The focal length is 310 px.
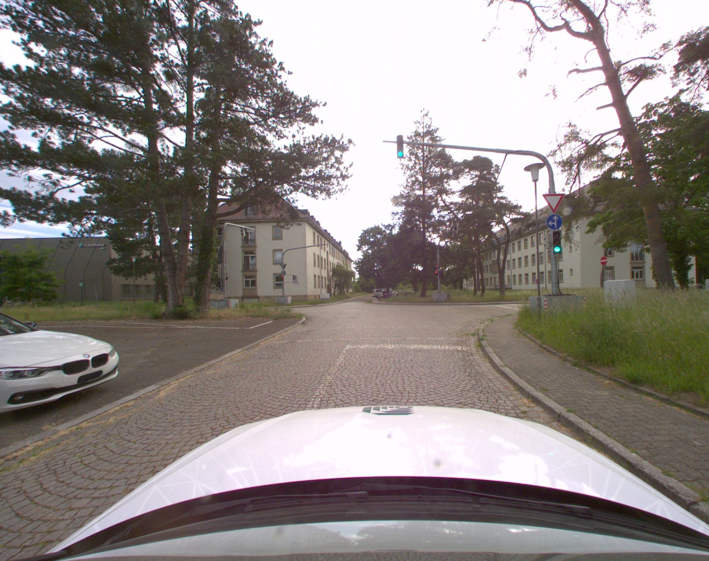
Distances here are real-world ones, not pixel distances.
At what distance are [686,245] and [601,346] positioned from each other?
22259 millimetres

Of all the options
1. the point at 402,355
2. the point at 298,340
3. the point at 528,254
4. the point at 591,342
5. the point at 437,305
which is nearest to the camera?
the point at 591,342

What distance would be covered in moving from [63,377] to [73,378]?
12 centimetres

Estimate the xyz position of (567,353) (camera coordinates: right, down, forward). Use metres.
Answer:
(4.24, 1.43, 5.71)

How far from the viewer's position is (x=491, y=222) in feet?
97.7

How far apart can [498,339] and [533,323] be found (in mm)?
1607

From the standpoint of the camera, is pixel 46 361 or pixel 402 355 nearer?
pixel 46 361

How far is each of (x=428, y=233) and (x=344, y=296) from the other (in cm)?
2348

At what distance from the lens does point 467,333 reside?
1038cm

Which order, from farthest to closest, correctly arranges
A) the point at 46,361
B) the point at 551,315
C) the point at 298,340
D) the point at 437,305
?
the point at 437,305, the point at 298,340, the point at 551,315, the point at 46,361

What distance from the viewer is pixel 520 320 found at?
10674 mm

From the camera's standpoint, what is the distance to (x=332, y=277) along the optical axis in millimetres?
65992

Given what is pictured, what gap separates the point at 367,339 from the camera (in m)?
9.51

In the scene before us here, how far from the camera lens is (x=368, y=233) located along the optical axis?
181 feet

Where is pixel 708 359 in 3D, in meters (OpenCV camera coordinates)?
(4.48, 0.98, 3.46)

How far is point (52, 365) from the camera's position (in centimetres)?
460

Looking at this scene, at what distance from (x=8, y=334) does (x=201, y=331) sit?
758 cm

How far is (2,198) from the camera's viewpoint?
11.9m

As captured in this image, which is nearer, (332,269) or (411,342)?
(411,342)

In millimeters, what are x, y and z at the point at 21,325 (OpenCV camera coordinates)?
(-5513, 758, 5721)

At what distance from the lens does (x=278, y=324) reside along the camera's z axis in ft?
48.0

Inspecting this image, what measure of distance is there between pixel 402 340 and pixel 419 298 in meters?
30.4

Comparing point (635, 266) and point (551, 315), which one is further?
point (635, 266)
